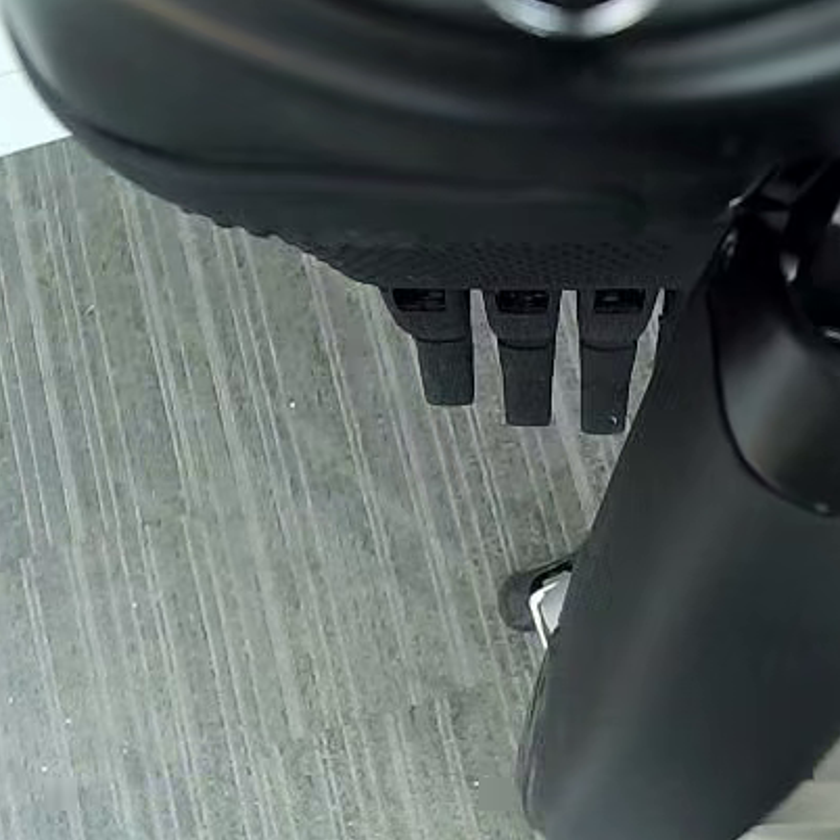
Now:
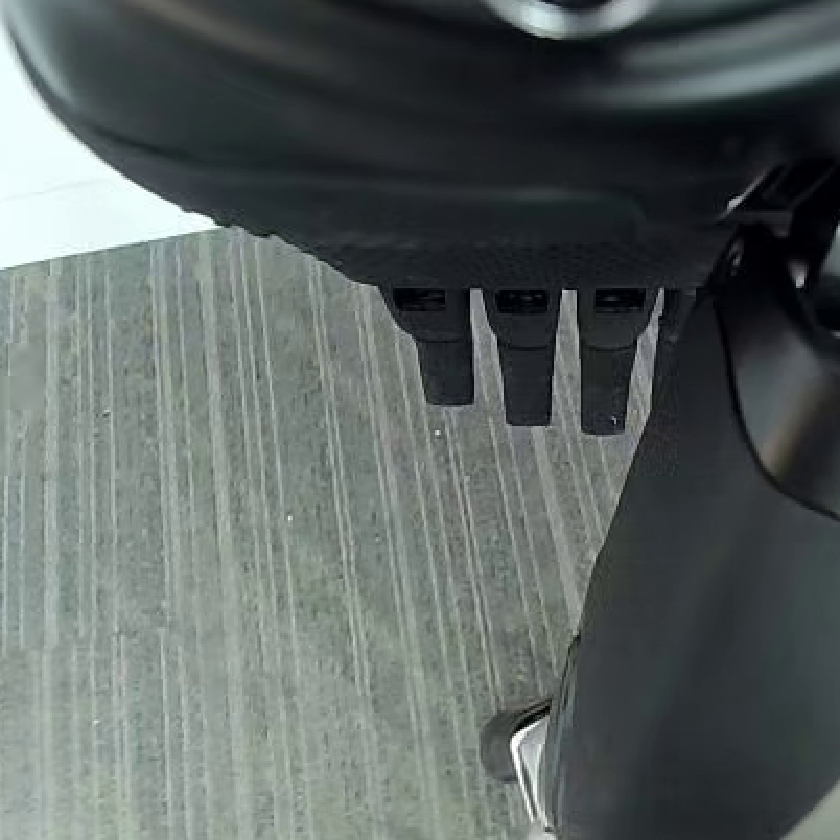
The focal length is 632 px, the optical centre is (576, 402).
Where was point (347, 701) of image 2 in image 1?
[371, 571]
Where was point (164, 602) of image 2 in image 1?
[181, 492]
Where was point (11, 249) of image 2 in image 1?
out of view
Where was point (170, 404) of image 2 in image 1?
[154, 298]
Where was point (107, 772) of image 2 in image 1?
[152, 647]
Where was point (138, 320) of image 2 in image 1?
[108, 212]
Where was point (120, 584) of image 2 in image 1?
[136, 477]
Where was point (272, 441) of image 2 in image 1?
[264, 330]
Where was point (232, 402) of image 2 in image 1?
[217, 292]
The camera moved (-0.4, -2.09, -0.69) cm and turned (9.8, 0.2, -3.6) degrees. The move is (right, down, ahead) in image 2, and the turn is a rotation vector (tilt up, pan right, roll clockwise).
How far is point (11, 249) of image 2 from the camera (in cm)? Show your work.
Same point in image 1: out of view, so can't triangulate
Depth ≈ 64.9 cm
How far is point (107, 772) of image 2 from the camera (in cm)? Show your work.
Same point in image 1: (152, 647)
Lens distortion: small
Without the rotation = (152, 647) rotated by (-9.8, -0.2, 3.6) degrees = (94, 751)
Disparity in y = 751 - 772 = -21 px
Pixels from centre = 751 - 402 = 349 px
Depth = (focal length * move down - pixels from centre * move ahead) / disparity = (632 * (-2.09) - 349 * (-0.69)) / (-21) = (-1320.88 - (-240.81)) / (-21) = -1080.07 / (-21) = 51.4 cm
